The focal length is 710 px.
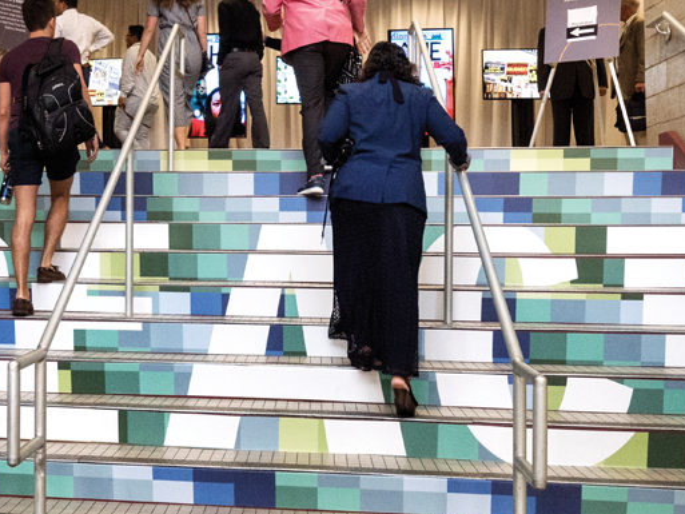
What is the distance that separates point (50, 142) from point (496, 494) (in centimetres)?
229

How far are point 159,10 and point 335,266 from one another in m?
2.96

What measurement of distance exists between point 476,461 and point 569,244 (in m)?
1.35

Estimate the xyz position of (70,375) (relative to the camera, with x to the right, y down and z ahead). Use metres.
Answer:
(-1.08, 0.47, 2.83)

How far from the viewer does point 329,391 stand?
2775 millimetres

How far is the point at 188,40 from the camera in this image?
4.82 m

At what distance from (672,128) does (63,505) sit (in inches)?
146

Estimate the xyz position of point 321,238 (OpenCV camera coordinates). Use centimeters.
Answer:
(-11, -10, 355)

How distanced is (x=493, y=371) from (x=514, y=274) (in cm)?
70

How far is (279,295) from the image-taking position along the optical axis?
3191 millimetres

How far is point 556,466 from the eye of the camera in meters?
2.53

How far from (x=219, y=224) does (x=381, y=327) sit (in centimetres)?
132

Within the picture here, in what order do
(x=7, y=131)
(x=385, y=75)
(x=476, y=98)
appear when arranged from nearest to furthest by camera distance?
(x=385, y=75)
(x=7, y=131)
(x=476, y=98)

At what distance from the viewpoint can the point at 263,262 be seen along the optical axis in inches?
135

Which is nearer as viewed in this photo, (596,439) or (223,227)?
(596,439)

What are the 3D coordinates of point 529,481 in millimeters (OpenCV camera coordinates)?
(482, 578, 1878)

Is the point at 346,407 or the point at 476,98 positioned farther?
the point at 476,98

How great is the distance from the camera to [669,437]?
8.22ft

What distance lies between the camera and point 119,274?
11.2 ft

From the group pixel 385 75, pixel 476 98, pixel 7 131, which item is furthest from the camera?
pixel 476 98

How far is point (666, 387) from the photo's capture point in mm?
2680

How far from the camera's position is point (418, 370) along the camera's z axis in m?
2.64

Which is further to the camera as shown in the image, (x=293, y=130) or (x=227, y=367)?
(x=293, y=130)
